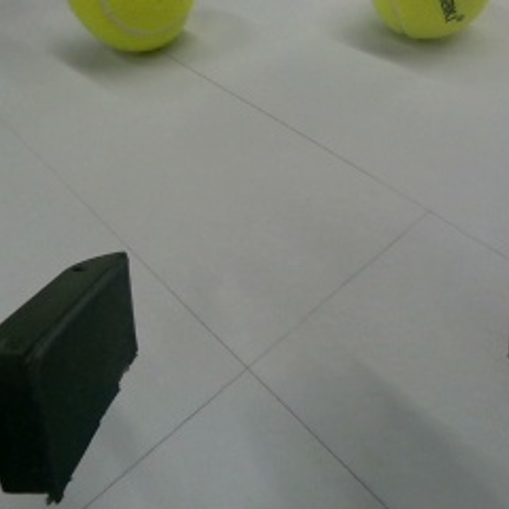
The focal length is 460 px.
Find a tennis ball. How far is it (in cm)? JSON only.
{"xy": [134, 26], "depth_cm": 22.7}
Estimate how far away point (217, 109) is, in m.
0.223
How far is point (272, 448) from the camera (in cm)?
12.4
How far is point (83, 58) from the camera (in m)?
0.255
